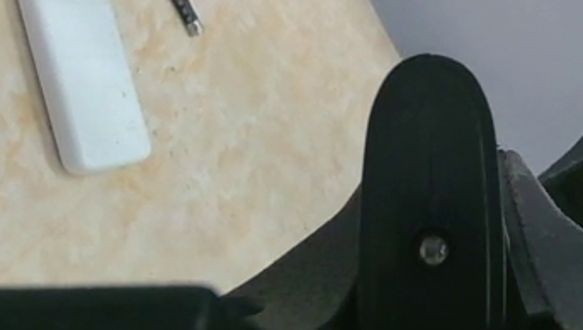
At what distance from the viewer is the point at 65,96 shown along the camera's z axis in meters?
0.436

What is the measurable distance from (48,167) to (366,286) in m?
0.380

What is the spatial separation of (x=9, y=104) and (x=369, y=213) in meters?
0.382

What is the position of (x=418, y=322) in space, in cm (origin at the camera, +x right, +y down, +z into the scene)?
(1.4, 1.7, 8.0)

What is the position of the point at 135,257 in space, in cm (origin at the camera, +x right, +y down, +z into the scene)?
(-8.7, 5.2, 46.8)

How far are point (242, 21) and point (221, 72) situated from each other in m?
0.058

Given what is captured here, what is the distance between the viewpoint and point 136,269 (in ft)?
1.527

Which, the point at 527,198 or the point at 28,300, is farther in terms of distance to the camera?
the point at 527,198

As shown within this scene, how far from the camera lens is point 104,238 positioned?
17.89 inches

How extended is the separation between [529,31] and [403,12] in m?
0.146

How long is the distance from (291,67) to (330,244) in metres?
0.543

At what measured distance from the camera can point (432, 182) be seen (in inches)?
3.07

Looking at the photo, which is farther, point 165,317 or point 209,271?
point 209,271

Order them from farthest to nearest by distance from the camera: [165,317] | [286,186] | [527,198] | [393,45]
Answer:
[393,45] > [286,186] > [527,198] > [165,317]

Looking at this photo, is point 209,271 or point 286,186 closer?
point 209,271

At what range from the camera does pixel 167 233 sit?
1.607 feet

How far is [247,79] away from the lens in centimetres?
58.9

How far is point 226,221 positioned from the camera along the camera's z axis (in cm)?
53.2

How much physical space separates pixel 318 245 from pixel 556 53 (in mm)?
750

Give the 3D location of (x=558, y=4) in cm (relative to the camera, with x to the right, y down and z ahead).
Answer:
(28.8, -17.3, 75.1)

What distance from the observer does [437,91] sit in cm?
8.0

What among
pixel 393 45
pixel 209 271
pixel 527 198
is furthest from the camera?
pixel 393 45

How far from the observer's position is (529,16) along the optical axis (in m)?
0.772
